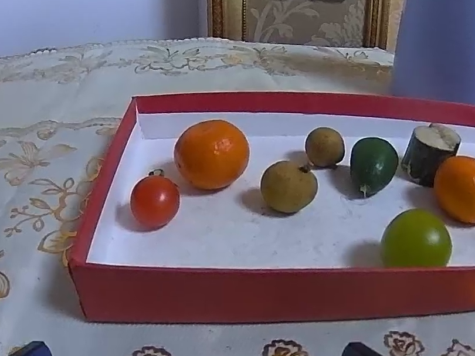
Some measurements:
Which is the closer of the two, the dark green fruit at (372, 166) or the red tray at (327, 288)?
the red tray

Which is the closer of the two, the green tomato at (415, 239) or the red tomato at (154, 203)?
the green tomato

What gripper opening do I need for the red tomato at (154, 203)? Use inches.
1.1in

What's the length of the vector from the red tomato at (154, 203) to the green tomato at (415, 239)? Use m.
0.129m

